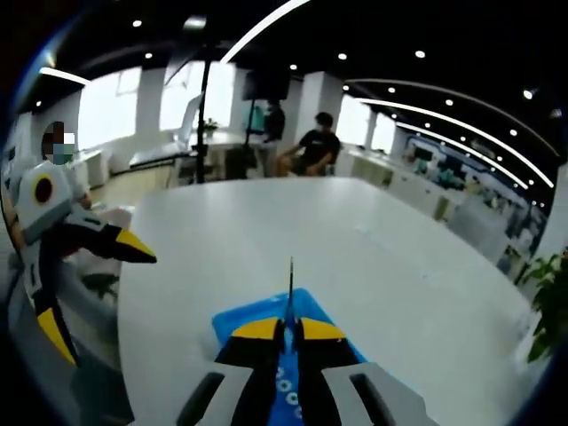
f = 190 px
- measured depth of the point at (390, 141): 5.1 meters
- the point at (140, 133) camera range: 2.6 meters
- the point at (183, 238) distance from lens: 0.4 meters
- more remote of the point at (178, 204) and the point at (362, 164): the point at (362, 164)
